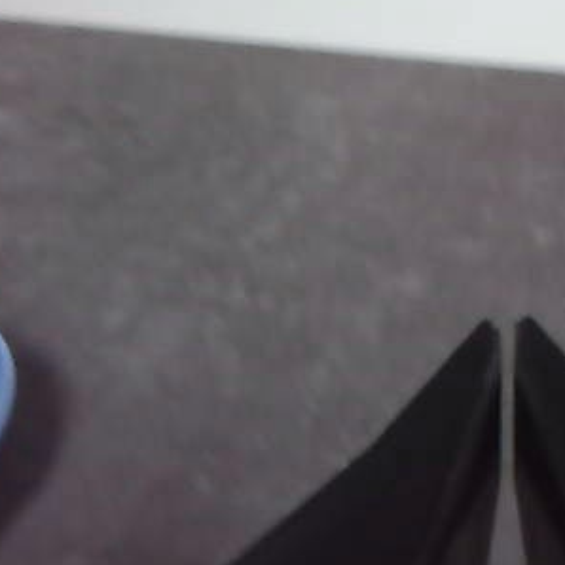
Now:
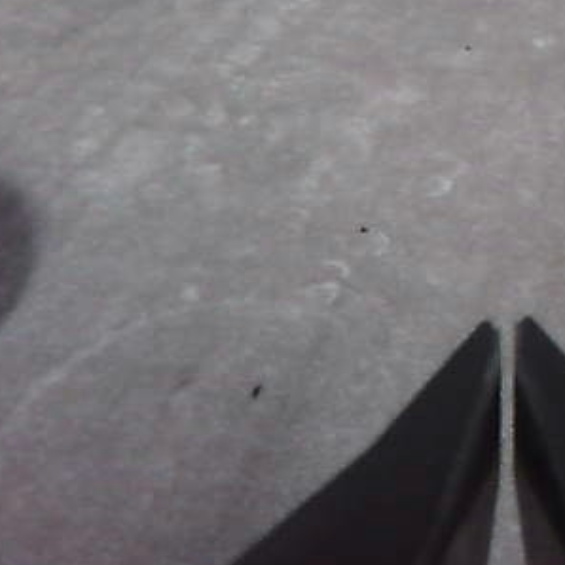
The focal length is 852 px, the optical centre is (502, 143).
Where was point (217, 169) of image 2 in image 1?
[234, 351]
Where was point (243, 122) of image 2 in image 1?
[262, 302]
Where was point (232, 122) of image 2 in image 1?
[251, 301]
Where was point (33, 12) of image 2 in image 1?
[74, 170]
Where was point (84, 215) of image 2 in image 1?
[109, 391]
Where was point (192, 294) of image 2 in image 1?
[205, 485]
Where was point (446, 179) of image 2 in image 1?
hidden
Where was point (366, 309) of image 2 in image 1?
hidden
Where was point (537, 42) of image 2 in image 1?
[538, 236]
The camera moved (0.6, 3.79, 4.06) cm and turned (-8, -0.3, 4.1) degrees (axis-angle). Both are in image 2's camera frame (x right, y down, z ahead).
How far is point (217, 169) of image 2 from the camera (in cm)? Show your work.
Match in image 1: (234, 351)
Lens distortion: small
With the camera's turn undone = (234, 351) rotated by (8, 0.3, -4.1) degrees = (257, 246)
Disparity in y = 246 - 169 = 77 px
Pixels from centre = 246 - 143 = 103 px
Depth = (focal length × move down - pixels from centre × move ahead) / disparity = (852 × 3.79 - 103 × 4.06) / 77 = (3229.08 - 418.18) / 77 = 2810.9 / 77 = 36.5 cm
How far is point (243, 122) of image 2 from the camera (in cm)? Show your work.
Match in image 1: (262, 302)
Lens distortion: small
With the camera's turn undone = (262, 302) rotated by (8, 0.3, -4.1) degrees = (278, 197)
Disparity in y = 197 - 122 = 75 px
Pixels from centre = 197 - 143 = 54 px
Depth = (focal length × move down - pixels from centre × move ahead) / disparity = (852 × 3.79 - 54 × 4.06) / 75 = (3229.08 - 219.24) / 75 = 3009.84 / 75 = 40.1 cm
